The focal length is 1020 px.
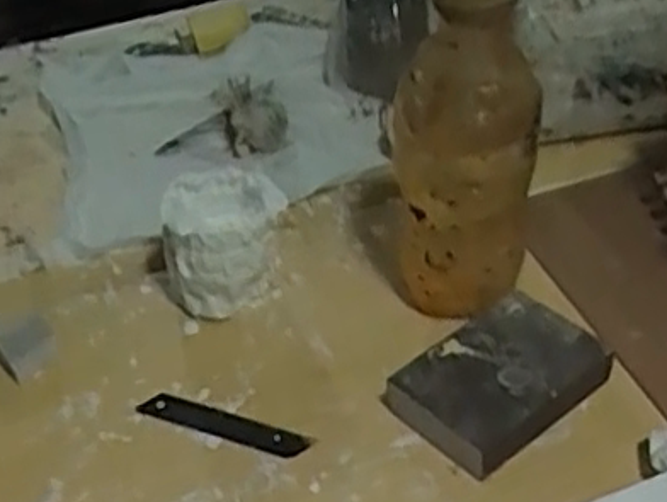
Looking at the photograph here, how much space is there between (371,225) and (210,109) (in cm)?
17.2

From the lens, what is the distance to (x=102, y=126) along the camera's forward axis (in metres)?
0.81

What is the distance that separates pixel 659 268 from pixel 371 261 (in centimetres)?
17.1

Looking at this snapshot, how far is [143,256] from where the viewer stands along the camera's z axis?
0.65 metres

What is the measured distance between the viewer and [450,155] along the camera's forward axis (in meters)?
0.51

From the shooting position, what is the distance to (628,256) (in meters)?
0.61

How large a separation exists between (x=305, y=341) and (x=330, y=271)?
82 mm

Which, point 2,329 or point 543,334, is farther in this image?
point 2,329

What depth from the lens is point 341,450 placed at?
1.723 ft

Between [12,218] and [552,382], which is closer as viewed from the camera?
[552,382]

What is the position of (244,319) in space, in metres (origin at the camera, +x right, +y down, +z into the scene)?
(-0.053, 0.041, 0.603)

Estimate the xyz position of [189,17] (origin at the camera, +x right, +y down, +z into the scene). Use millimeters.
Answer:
(-129, -207, 915)

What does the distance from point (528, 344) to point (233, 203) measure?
19.8 cm

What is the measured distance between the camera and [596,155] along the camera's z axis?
2.356 ft

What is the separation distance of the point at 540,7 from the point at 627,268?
18.5 centimetres

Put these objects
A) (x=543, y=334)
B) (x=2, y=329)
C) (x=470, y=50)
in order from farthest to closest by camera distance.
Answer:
1. (x=2, y=329)
2. (x=543, y=334)
3. (x=470, y=50)

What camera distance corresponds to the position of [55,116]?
0.82 metres

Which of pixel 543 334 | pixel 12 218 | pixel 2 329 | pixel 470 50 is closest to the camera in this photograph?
pixel 470 50

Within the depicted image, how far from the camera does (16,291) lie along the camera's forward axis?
0.65 meters

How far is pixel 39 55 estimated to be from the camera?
89.3 cm

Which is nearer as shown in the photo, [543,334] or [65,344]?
[543,334]

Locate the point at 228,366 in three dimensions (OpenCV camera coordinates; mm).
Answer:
(-59, 65, 569)

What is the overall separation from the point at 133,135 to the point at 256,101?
0.397 ft
